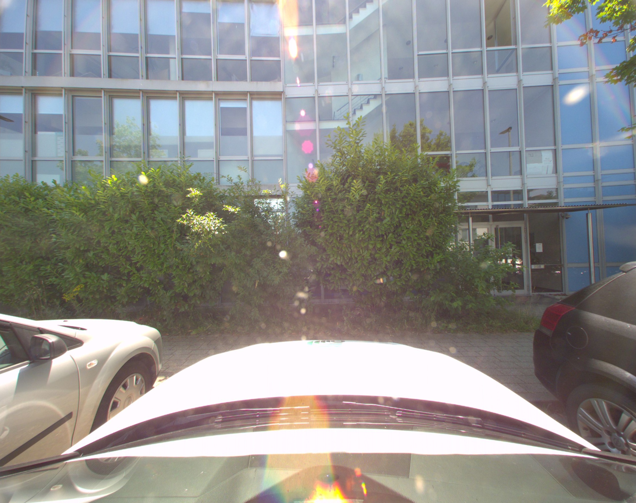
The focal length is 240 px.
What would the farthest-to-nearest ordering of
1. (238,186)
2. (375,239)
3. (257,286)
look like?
(238,186), (375,239), (257,286)

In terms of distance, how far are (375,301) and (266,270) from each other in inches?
88.2

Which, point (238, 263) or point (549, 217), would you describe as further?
point (549, 217)

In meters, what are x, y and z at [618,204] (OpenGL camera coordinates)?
(8.31, 1.25, -6.69)

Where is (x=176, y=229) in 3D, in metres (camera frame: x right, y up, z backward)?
(-2.53, 0.36, -4.12)

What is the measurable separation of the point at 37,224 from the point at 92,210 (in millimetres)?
1635

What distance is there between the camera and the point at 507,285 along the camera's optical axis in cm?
463

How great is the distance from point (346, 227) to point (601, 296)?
10.0 feet

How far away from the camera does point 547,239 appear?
8.86 meters

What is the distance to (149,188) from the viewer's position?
4.27m

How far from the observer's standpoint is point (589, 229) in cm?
671

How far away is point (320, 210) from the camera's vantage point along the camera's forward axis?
4382mm

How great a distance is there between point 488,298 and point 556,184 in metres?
7.35

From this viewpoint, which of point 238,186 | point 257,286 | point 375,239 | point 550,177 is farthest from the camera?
point 550,177

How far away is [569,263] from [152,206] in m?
12.4

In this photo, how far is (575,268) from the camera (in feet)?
27.2

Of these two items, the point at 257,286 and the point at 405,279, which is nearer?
the point at 257,286

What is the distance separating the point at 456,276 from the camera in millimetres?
4656

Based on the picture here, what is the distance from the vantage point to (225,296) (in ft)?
16.4

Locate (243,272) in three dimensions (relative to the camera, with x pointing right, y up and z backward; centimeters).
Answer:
(-132, -37, -395)

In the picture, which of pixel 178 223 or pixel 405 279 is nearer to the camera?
pixel 178 223

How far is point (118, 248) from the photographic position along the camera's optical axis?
422 cm

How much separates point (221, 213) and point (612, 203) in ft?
41.1
